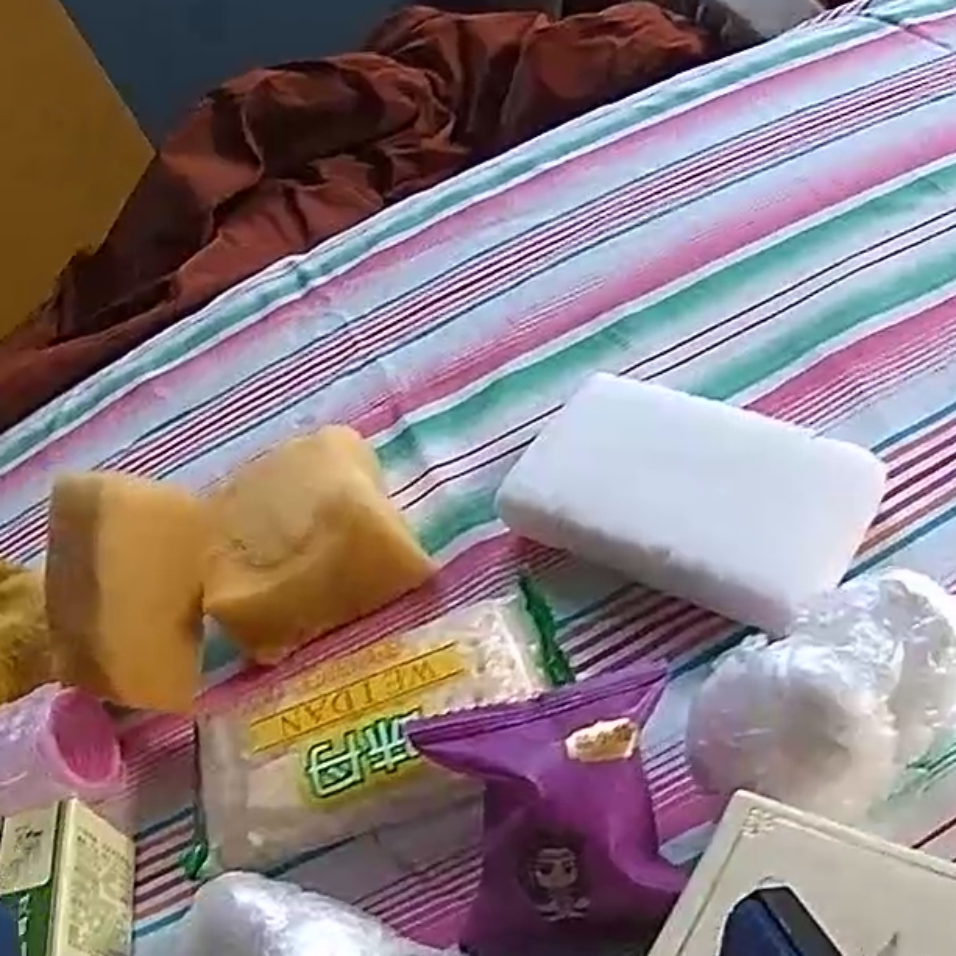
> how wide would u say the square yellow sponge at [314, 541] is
6.0 centimeters
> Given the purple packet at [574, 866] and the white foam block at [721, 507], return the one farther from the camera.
The white foam block
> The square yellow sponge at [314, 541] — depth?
27.1 centimeters
